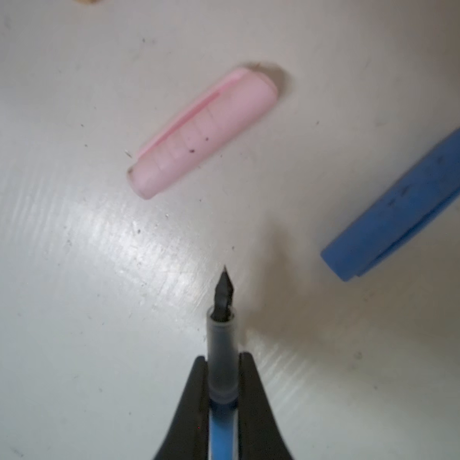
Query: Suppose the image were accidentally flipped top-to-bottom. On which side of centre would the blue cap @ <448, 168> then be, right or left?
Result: right
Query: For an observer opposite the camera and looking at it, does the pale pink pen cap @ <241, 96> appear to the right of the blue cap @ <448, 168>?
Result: yes
